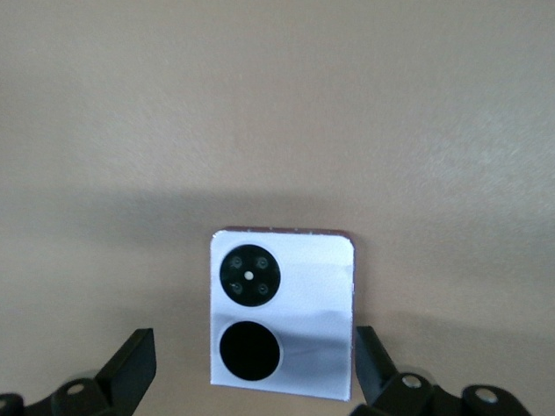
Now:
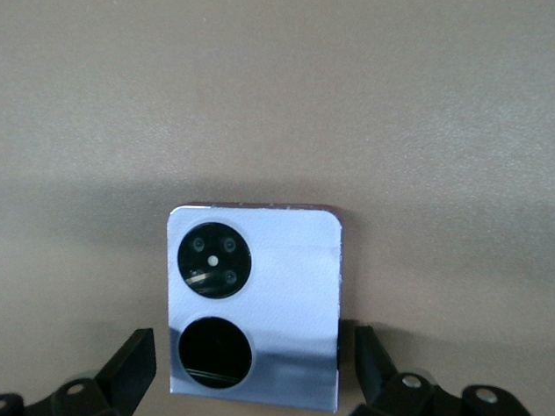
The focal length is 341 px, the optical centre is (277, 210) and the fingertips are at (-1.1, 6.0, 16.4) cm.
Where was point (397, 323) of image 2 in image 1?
[405, 314]
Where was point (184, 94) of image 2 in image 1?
[223, 135]
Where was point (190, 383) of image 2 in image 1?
[227, 376]
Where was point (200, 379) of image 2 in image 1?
[237, 373]
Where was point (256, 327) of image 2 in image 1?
[283, 330]
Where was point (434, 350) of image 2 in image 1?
[439, 336]
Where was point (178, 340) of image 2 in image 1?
[219, 340]
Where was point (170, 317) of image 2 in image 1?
[212, 321]
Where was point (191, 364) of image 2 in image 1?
[229, 360]
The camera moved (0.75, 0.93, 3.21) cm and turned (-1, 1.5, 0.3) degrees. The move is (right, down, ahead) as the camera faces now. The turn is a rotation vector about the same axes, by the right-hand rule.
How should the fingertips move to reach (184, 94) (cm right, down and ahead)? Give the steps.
In image 1: (223, 135)
Lens distortion: small
Corrected for the turn = (223, 135) rotated by (1, -1.5, -0.3) degrees = (213, 129)
Disparity in y = 129 - 94 = 35 px
Pixels from centre = 129 - 210 = -81 px
Depth = (focal length * move down - pixels from centre * move ahead) / disparity = (341 * 0.93 - (-81) * 3.21) / 35 = (317.13 - (-260.01)) / 35 = 577.14 / 35 = 16.5 cm
Right of the camera = (x - centre x) * depth / focal length = (184 - 277) * 16.5 / 341 = -4.5 cm
Down from the camera = (y - centre y) * depth / focal length = (94 - 210) * 16.5 / 341 = -5.6 cm
Offset = (right, down, depth) - fingertips = (-4.5, -5.6, 16.5) - (-1.1, 6.0, 16.4) = (-3.4, -11.6, 0.1) cm
Would the fingertips close on that exact spot? no
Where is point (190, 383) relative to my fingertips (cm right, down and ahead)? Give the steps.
In image 1: (227, 376)
Lens distortion: small
Corrected for the turn = (227, 376) rotated by (1, -1.5, -0.3) degrees = (219, 370)
Disparity in x = 219 - 190 = 29 px
Pixels from centre = 219 - 277 = -58 px
Depth = (focal length * move right - pixels from centre * move ahead) / disparity = (341 * 0.75 - (-58) * 3.21) / 29 = (255.75 - (-186.18)) / 29 = 441.93 / 29 = 15.2 cm
Right of the camera = (x - centre x) * depth / focal length = (190 - 277) * 15.2 / 341 = -3.9 cm
Down from the camera = (y - centre y) * depth / focal length = (383 - 210) * 15.2 / 341 = 7.7 cm
Offset = (right, down, depth) - fingertips = (-3.9, 7.7, 15.2) - (-1.1, 6.0, 16.4) = (-2.8, 1.7, -1.2) cm
Would the fingertips close on that exact spot? maybe
